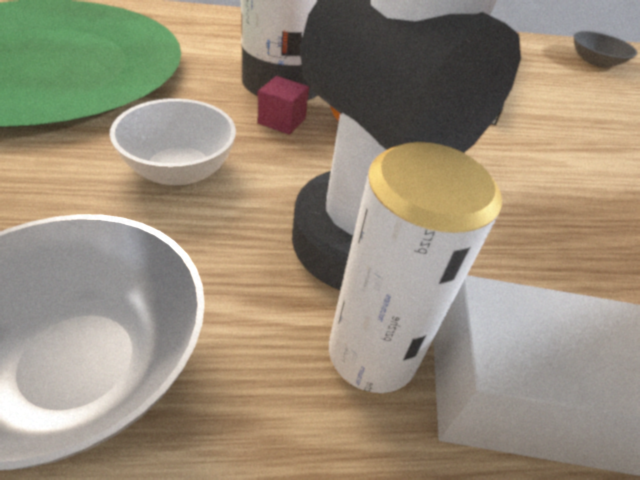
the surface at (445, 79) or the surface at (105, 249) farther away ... surface at (105, 249)
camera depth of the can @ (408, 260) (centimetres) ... 17.9
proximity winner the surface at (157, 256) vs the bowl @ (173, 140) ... surface at (157, 256)
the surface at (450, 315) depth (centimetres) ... 26.0
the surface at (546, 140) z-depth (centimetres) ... 47.4
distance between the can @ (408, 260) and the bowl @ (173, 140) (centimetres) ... 27.8
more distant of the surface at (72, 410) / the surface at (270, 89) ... surface at (270, 89)
